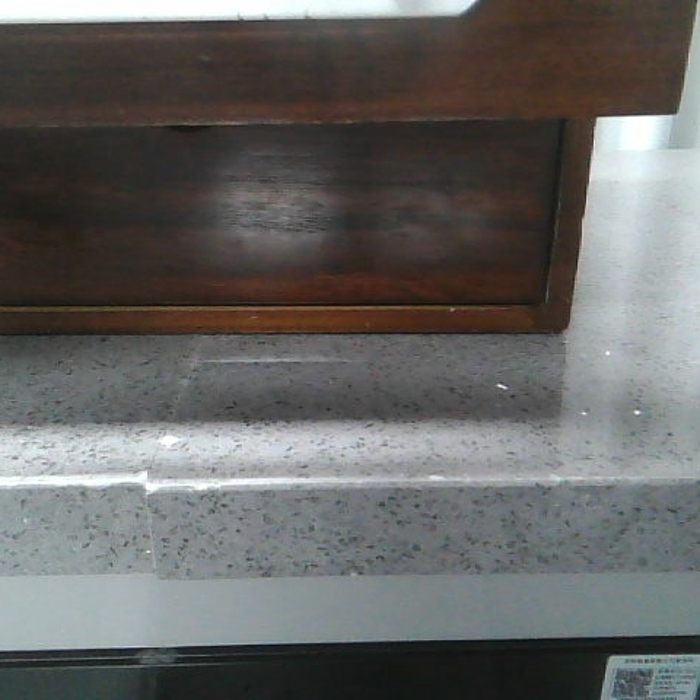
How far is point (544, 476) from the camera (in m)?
0.24
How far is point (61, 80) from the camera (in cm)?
20.3
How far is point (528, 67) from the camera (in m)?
0.21
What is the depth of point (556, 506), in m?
0.24
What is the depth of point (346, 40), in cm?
20.1
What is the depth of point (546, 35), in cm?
20.2
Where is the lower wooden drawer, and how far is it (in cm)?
(352, 215), 32.7 cm
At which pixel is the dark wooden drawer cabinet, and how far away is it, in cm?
(19, 193), 32.2 cm
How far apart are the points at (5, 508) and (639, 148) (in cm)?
78.8
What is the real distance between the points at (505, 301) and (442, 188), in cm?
6.0
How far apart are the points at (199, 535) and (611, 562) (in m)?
0.14
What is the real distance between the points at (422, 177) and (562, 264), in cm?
7.7
